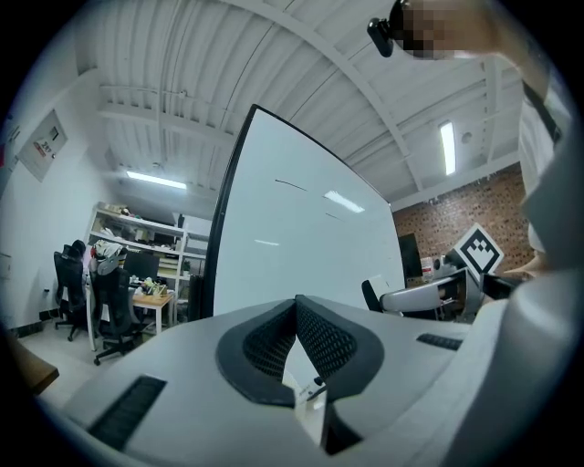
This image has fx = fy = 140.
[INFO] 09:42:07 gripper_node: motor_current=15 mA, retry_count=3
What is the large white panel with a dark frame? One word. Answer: Whiteboard
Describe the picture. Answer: A fisheye view from a gripper shows a big whiteboard in a workspace with shelves, office chairs, a brick wall and a white ribbed ceiling, with a person partly visible at the right.
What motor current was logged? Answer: The logged motor current was 15 mA.
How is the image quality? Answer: Slightly soft, with fisheye distortion and dark corners.
From where this photo was taken, how far away is the board at (292, 255) (inches)? Answer: approx. 12.1 in
